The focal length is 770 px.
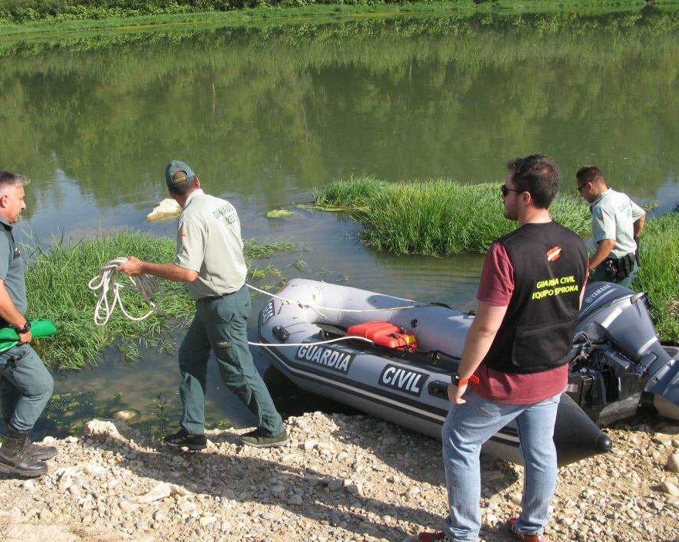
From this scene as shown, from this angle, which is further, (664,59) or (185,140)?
(664,59)

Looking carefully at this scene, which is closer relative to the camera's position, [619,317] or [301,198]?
[619,317]

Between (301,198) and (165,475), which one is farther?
(301,198)

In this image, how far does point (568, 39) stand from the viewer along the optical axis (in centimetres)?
2346

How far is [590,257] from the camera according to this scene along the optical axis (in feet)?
18.9

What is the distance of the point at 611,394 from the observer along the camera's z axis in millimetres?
4387

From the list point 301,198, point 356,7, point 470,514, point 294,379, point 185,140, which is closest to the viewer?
point 470,514

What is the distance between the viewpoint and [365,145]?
13.1 m

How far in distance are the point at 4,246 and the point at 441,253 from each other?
5359 mm

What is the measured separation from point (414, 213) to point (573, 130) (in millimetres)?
5793

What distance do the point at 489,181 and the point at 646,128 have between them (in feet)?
13.2

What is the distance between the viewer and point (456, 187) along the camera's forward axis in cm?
930

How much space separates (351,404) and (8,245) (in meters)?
2.43

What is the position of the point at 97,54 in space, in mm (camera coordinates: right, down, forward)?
(-8270, -7408, 26255)

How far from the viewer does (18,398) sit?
4206 mm

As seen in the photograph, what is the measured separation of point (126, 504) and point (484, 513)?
1784 millimetres

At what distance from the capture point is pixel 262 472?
4.29m

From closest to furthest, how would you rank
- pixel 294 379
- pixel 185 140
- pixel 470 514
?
pixel 470 514
pixel 294 379
pixel 185 140

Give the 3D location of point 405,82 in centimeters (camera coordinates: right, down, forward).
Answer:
(154, -441, 1815)

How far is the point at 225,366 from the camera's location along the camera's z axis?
14.2ft

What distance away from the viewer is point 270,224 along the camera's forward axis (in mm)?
9698

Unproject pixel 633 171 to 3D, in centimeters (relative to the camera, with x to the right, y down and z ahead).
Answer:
(410, -139, 1088)

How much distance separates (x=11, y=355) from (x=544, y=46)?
2104cm
